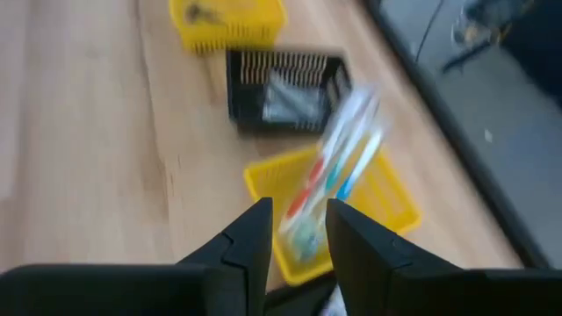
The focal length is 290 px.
For a straight-on approach to the black bin at (307,68), what lateral and vertical repositioning does the gripper need first? 2.8 centimeters to the right / 3.6 centimeters up
How should I move, left or right, to get my gripper in line with the yellow bin at (219,25)? left
Is the yellow bin at (219,25) higher or lower than the gripper's aim point in the wrist camera, and by what distance? 9.1 centimeters up
